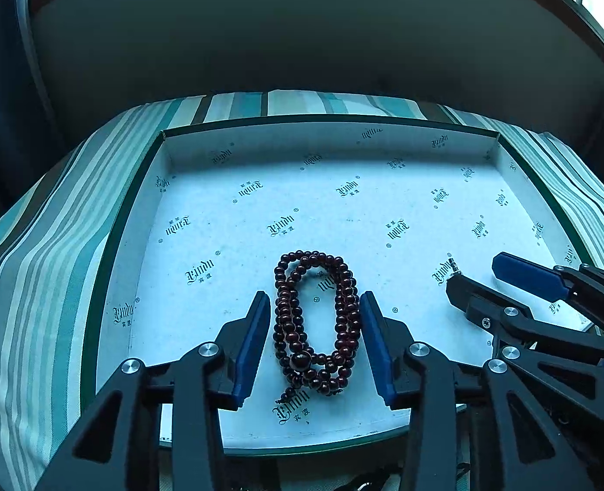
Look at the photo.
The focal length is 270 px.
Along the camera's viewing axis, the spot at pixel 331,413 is 10.7 cm out.
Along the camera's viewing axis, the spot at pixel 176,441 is 4.3 cm out.
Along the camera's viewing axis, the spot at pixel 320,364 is 11.1 cm out.
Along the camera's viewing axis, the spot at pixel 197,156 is 20.1 cm out.
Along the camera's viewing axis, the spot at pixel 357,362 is 12.2 cm out.
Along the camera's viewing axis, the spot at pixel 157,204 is 17.9 cm out.
